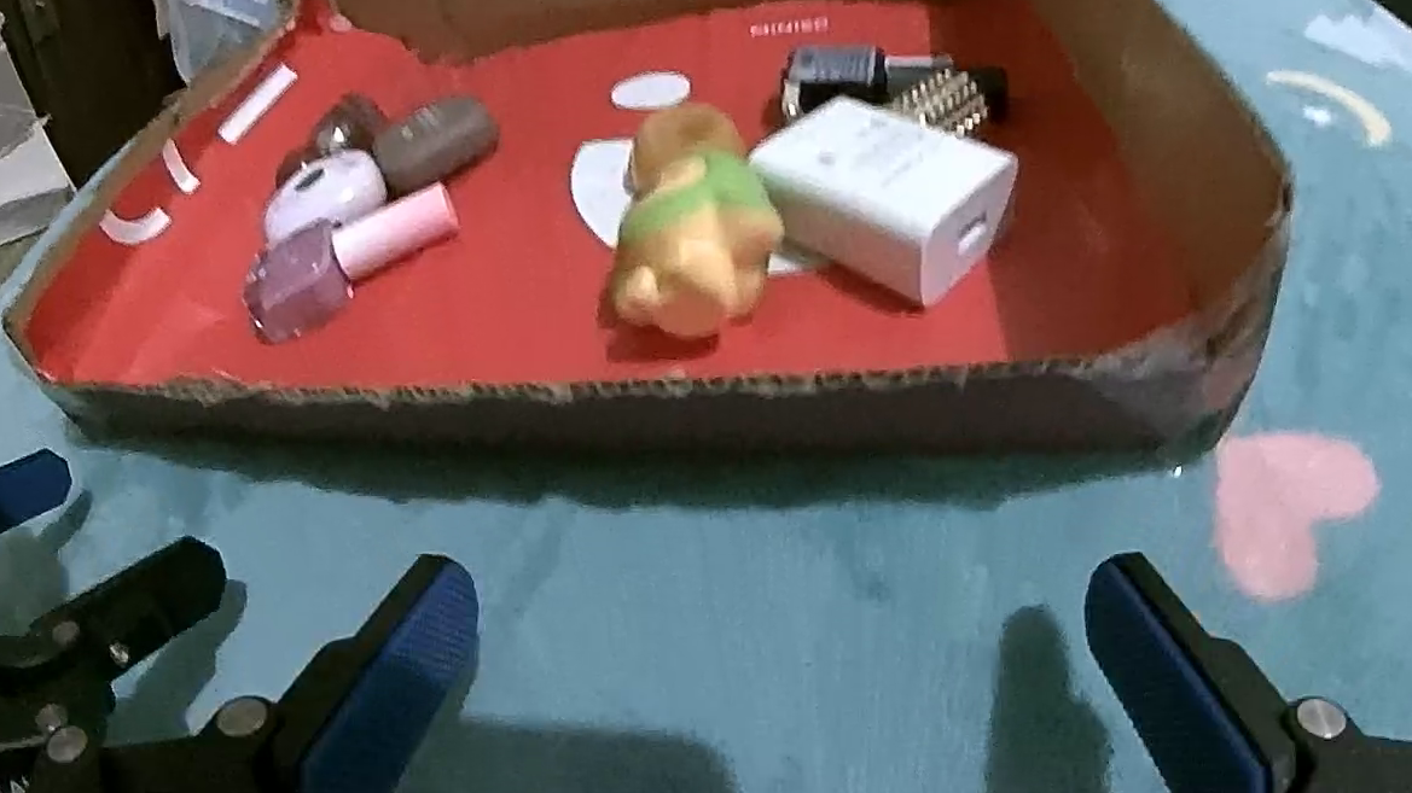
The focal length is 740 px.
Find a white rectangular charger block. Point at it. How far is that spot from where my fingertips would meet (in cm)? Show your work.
Where the fingertips would meet: pixel (784, 552), depth: about 12.9 cm
White rectangular charger block: pixel (893, 200), depth: about 16.8 cm
Forward = object depth - fingertip depth = 16.8 - 12.9 = 3.9 cm
Right of the fingertips: about 2.6 cm
Down from the fingertips: about -7.1 cm
Straight-line distance = sqrt(forward^2 + right^2 + down^2) = sqrt(3.9^2 + 2.6^2 + (-7.1)^2) = 8.5 cm
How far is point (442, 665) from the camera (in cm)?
9.4
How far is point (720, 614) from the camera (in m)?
0.133
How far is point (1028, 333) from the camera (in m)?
0.167
